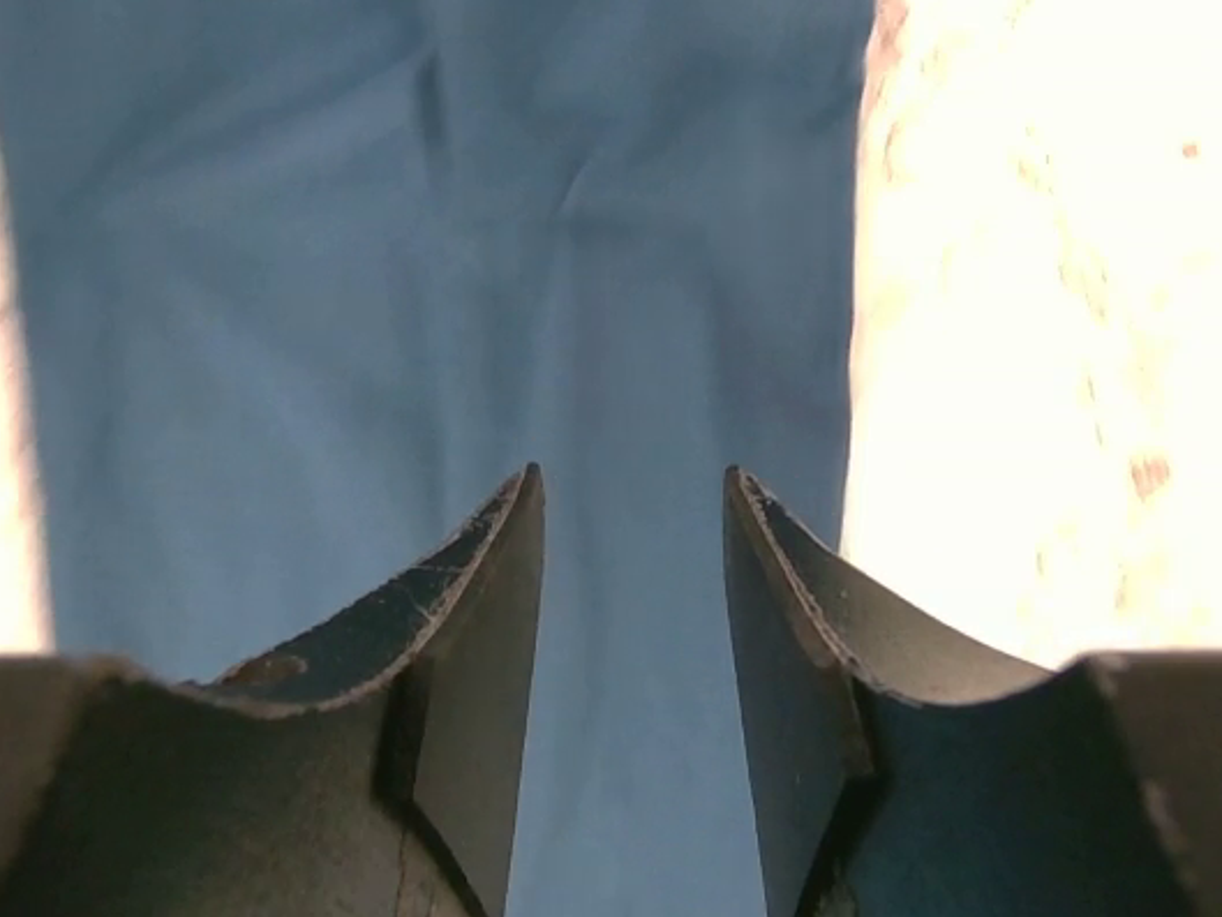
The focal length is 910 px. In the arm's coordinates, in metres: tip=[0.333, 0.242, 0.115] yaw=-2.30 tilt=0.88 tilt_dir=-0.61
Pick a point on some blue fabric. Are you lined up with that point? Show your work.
Blue fabric: at (428, 130)
Spot straight below the gripper: (683, 450)
Error right in the picture: about -0.067 m
Error up in the picture: about 0.087 m
Picture right, in the arm's axes = (cos(yaw), sin(yaw)) = (cos(-2.30), sin(-2.30)) = (-0.666, -0.746)
Picture up, in the arm's axes = (-sin(yaw), cos(yaw)) = (0.746, -0.666)
Move = error right * picture right + error up * picture up = -0.067 * (-0.666, -0.746) + 0.087 * (0.746, -0.666) = (0.110, -0.008) m
Goal = tip + move = (0.333, 0.242) + (0.110, -0.008) = (0.443, 0.234) m
Length of the move = sqrt(0.110^2 + (-0.008)^2) = 0.110 m
Lined up (within 0.02 m)? 0.110 >= 0.02, so no
